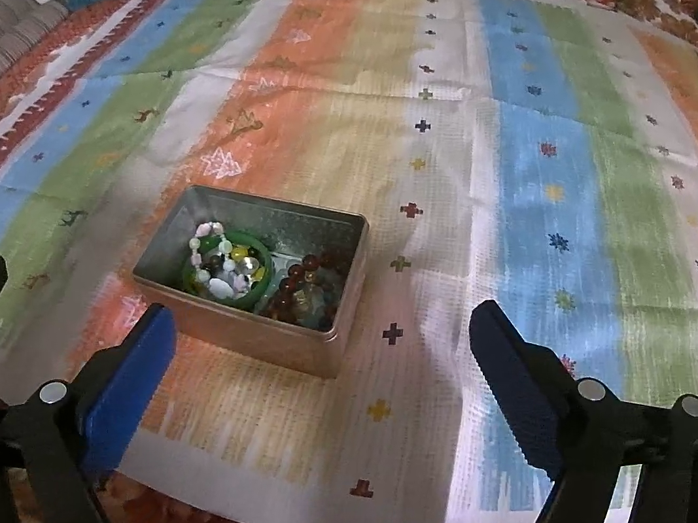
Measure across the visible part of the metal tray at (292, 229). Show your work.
Actual size ≈ 10.9 cm
Edge pixels: (228, 348), (270, 198)
Apparent size = sqrt((270 - 228)^2 + (348 - 198)^2) = 156 px
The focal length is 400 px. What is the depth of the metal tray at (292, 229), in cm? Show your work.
Depth = focal length * actual size / apparent size = 400 * 10.9 / 156 = 27.9 cm
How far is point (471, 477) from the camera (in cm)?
18.9
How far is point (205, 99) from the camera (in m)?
0.461
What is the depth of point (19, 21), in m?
0.644
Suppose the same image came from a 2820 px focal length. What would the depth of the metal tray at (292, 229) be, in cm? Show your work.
Depth = focal length * actual size / apparent size = 2820 * 10.9 / 156 = 197.0 cm
